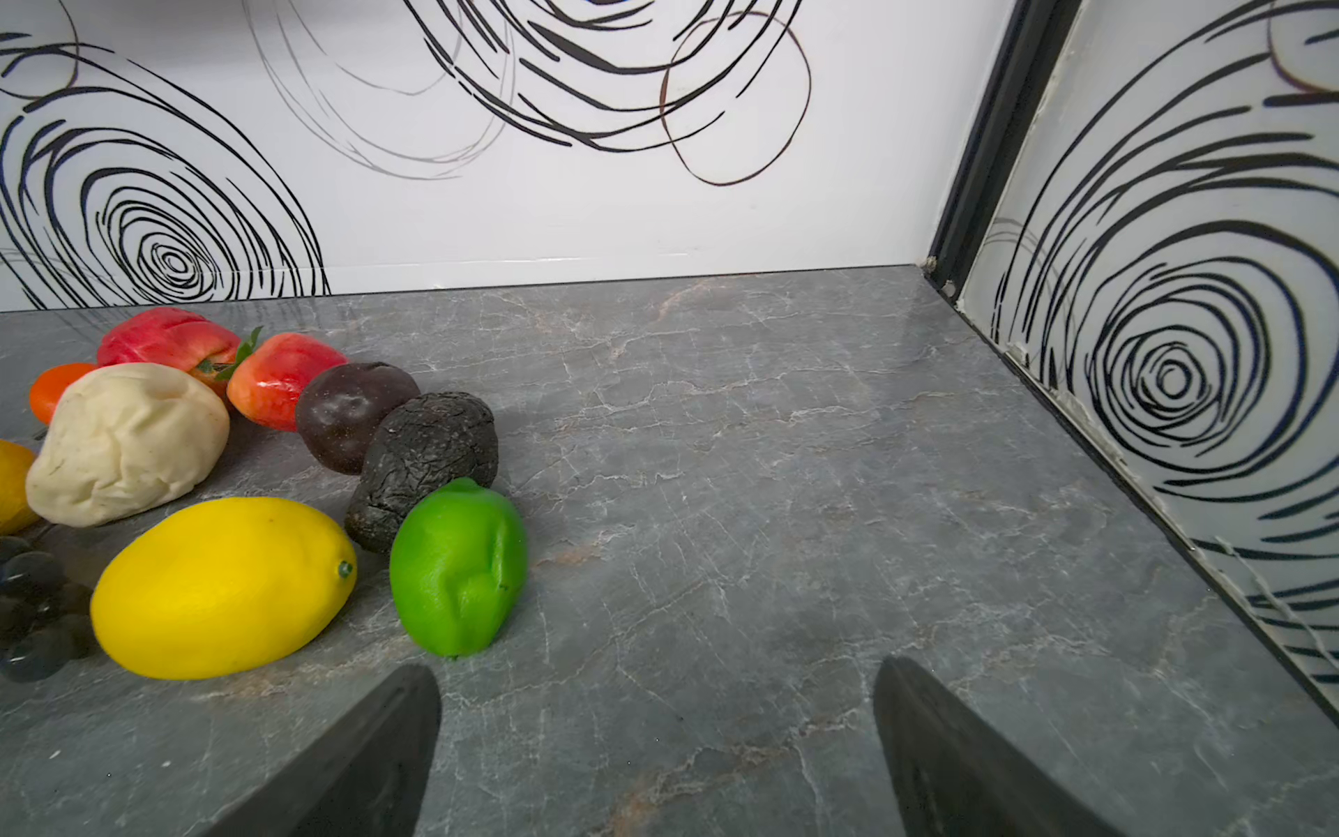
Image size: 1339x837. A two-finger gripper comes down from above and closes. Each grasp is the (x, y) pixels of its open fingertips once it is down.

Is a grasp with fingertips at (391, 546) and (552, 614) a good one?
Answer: Yes

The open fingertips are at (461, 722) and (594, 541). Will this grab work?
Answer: No

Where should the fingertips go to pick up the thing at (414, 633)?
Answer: [[375, 638], [548, 522]]

